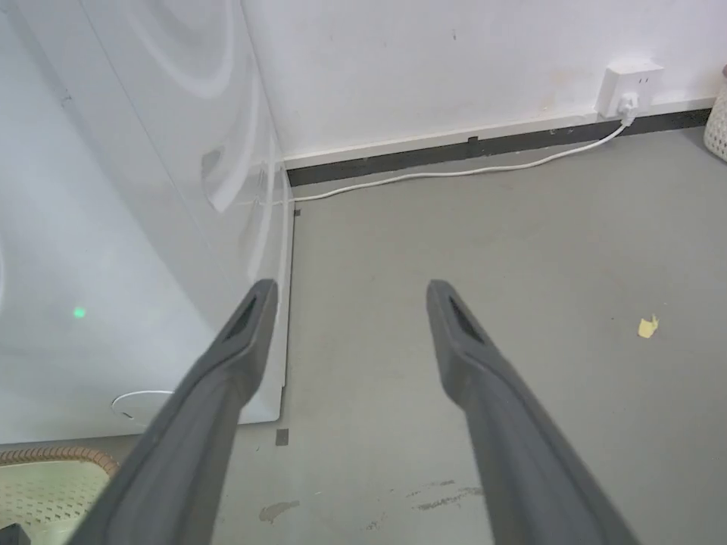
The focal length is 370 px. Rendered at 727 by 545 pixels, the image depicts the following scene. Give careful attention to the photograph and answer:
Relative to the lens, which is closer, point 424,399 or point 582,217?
point 424,399

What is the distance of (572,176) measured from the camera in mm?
745

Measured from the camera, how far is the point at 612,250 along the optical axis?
0.617m

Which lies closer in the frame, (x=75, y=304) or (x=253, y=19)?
(x=75, y=304)

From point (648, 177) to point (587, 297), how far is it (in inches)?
13.61

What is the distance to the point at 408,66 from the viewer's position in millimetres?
665

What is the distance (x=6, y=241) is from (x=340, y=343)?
1.326ft

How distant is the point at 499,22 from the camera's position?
63.1cm

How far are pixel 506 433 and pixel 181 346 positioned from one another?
30.3 centimetres

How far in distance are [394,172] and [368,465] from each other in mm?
582

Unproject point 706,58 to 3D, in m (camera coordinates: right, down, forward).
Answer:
(0.674, -0.421, 0.725)

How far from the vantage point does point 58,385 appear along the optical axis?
338 millimetres

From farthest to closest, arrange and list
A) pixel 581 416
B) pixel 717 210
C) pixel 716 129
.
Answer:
pixel 716 129, pixel 717 210, pixel 581 416

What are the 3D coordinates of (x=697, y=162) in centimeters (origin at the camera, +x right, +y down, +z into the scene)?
(65.8, -21.8, 74.2)

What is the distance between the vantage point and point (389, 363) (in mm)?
520

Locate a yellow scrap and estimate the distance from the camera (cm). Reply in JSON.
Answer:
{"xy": [647, 326], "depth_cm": 52.5}

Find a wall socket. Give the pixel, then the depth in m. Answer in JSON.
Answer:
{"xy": [628, 87], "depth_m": 0.713}

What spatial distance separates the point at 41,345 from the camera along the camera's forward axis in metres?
0.288

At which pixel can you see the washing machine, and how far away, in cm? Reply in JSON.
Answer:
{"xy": [50, 228], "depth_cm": 20.4}

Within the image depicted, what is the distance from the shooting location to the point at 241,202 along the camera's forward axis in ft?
1.335
